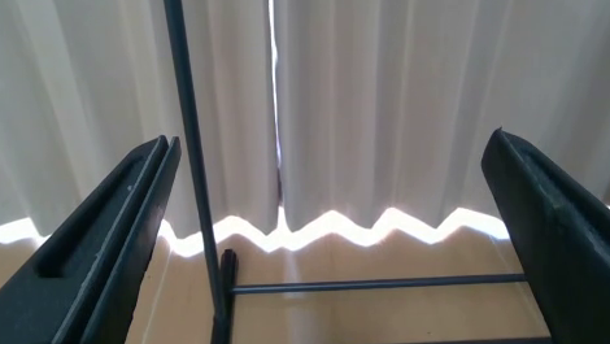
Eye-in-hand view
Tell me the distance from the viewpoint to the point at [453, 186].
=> I'd say 1054mm.
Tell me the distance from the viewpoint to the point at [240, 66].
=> I'd say 877mm.
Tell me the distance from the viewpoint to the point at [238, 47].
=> I'd say 854mm.
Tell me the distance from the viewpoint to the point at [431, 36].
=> I'd say 840mm.
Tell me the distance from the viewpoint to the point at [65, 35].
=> I'd say 812mm.
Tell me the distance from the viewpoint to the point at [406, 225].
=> I'd say 1118mm.
